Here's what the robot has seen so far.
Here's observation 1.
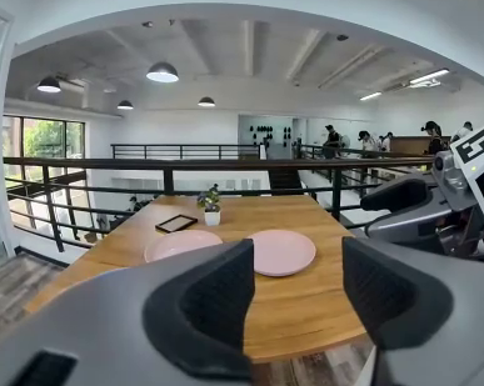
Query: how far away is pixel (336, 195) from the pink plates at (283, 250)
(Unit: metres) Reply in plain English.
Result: approx 0.92 metres
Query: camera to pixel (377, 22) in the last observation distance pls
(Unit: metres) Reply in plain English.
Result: That's 0.86 metres.
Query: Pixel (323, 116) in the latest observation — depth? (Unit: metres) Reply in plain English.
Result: About 5.52 metres.
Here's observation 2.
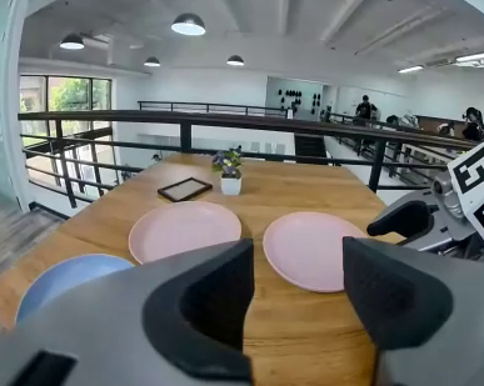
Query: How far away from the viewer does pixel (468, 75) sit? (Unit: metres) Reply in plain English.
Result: Its depth is about 1.90 metres.
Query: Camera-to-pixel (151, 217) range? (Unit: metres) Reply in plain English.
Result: 0.49 metres, roughly.
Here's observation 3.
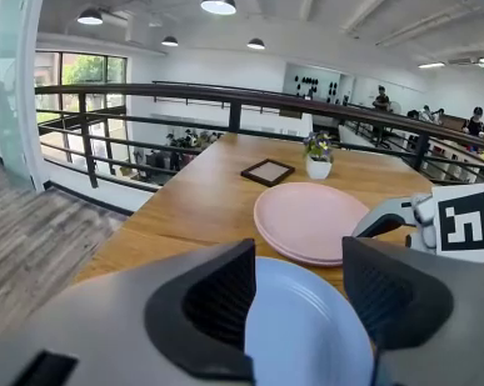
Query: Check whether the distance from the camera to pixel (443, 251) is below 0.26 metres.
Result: Yes.
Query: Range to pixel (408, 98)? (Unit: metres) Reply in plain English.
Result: The camera is 4.13 metres from pixel (408, 98).
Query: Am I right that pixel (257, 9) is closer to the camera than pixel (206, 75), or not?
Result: Yes.
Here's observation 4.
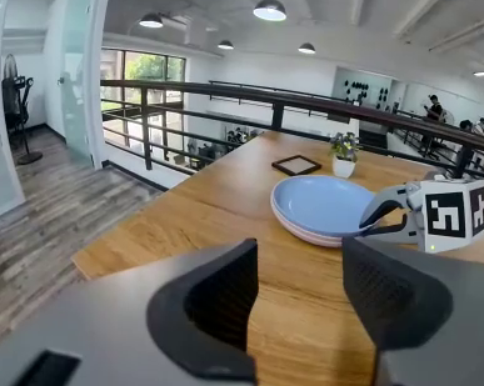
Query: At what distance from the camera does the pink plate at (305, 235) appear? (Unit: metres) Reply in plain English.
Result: It's 0.32 metres away.
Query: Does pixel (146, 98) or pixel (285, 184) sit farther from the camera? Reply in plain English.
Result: Pixel (146, 98) is deeper.
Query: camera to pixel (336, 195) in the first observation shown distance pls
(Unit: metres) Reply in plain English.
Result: Somewhere near 1.33 metres.
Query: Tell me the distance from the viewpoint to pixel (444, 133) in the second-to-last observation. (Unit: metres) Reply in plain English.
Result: It's about 0.73 metres away.
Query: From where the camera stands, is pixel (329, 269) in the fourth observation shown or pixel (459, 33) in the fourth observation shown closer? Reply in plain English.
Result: Pixel (329, 269) in the fourth observation shown is nearer.
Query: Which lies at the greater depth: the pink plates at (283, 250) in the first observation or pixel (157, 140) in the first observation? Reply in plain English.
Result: Pixel (157, 140) in the first observation is deeper.
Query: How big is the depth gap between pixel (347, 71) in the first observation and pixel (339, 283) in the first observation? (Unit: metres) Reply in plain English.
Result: Something like 3.54 metres.
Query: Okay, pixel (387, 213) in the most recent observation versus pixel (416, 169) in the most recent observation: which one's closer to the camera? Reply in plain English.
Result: The nearer one is pixel (387, 213) in the most recent observation.
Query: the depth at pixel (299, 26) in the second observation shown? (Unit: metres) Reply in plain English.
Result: I'd estimate 3.84 metres.
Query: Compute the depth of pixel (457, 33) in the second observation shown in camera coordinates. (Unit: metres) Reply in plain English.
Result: Around 1.29 metres.
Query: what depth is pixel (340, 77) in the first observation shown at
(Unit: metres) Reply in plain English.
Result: The depth is 4.35 metres.
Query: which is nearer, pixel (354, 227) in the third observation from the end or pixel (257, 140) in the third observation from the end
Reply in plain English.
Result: Going with pixel (354, 227) in the third observation from the end.
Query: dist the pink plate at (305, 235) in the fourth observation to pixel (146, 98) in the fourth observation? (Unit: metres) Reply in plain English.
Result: I get 1.90 metres.
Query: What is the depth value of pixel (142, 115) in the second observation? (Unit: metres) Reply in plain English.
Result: Depth: 1.13 metres.
